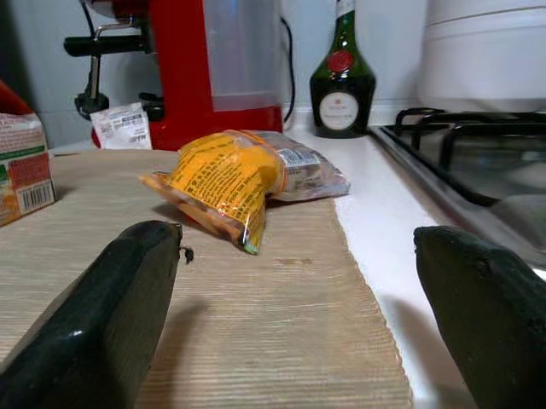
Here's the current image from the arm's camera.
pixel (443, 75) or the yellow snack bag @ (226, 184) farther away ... pixel (443, 75)
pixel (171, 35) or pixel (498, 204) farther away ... pixel (171, 35)
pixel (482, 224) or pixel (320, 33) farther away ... pixel (320, 33)
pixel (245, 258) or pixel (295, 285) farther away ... pixel (245, 258)
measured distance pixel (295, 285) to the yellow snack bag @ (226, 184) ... 7.6 cm
